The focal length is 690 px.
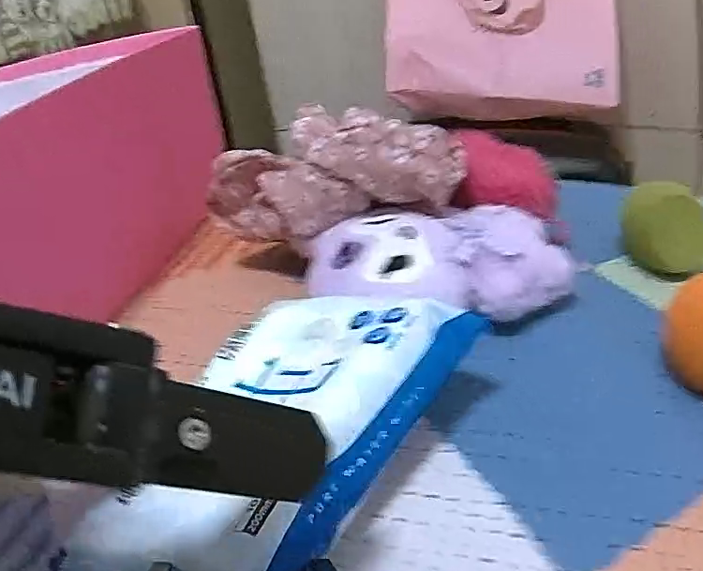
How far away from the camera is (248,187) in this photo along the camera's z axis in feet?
0.997

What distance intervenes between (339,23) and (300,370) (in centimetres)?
97.9

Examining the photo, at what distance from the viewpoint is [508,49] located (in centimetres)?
89.2

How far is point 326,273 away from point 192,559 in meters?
0.147

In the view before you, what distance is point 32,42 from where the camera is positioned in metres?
1.032

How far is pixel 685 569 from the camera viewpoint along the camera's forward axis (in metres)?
0.159

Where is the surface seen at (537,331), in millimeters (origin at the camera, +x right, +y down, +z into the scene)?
(72, 16, 265)

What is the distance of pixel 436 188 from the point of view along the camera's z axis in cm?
27.7

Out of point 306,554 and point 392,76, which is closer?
point 306,554

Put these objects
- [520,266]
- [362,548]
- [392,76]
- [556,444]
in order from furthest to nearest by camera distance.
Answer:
1. [392,76]
2. [520,266]
3. [556,444]
4. [362,548]

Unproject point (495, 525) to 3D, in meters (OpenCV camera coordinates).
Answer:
(0.041, 0.064, 0.181)

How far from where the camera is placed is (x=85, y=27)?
109.5 centimetres

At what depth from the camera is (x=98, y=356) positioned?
0.269ft

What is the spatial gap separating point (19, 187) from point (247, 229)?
0.344 feet

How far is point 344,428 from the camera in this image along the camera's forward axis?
16.5 centimetres

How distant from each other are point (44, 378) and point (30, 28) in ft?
3.789

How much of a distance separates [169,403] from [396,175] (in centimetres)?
18.1

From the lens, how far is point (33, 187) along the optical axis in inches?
9.90

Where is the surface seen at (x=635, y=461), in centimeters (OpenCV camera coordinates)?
(8.9, 5.0, 19.8)

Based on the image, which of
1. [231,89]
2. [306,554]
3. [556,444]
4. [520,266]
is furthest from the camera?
[231,89]

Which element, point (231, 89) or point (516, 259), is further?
point (231, 89)

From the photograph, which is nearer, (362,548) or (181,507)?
(181,507)

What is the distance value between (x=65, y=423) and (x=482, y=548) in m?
0.128
